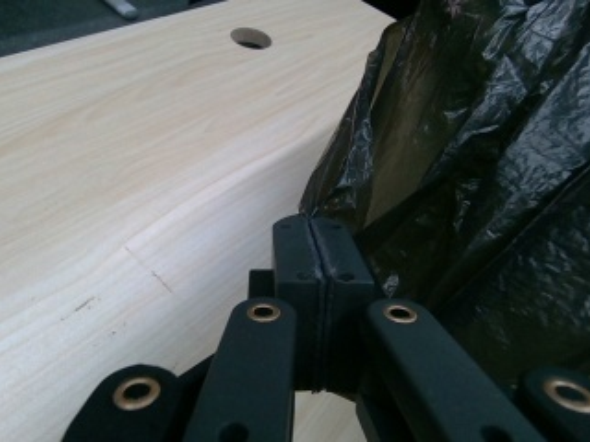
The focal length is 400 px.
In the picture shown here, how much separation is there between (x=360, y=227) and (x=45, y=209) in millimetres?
223

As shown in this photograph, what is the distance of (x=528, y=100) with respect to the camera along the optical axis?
0.390 ft

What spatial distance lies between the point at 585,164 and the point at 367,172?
0.247 ft

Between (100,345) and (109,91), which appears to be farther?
(109,91)

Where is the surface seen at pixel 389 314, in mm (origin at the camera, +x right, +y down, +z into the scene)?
(17, 17, 74)

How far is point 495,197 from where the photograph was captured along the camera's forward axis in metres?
0.118

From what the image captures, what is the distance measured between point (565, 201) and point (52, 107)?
0.363 meters

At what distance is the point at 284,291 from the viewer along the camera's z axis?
0.271 feet

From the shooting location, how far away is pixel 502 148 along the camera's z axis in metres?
0.123

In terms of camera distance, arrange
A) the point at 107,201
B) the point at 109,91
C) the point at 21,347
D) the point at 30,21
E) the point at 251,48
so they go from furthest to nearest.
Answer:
1. the point at 30,21
2. the point at 251,48
3. the point at 109,91
4. the point at 107,201
5. the point at 21,347

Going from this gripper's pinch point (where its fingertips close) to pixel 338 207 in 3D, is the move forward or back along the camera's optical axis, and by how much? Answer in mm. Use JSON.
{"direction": "forward", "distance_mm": 49}

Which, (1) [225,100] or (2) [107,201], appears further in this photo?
(1) [225,100]

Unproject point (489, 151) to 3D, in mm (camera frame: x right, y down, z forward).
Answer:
(59, -21, 125)

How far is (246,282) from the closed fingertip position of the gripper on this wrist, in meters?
0.161

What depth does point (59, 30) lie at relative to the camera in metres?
1.475

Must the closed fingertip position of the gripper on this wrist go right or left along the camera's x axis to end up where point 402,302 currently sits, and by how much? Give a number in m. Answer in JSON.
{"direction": "right", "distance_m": 0.018}

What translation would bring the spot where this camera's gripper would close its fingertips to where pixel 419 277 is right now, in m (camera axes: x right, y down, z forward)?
(0.038, 0.011, 0.020)

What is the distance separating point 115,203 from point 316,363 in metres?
0.242

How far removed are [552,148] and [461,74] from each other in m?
0.040

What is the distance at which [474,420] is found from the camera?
0.162 ft

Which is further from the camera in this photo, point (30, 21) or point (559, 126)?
point (30, 21)

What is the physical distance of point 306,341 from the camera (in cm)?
8.3

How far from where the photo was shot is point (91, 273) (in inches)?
9.60

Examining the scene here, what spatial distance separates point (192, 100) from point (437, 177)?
0.298 meters

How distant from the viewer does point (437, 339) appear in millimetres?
66

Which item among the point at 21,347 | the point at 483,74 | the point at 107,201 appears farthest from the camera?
the point at 107,201

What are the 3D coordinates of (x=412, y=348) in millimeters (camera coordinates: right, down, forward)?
(18, 20, 64)
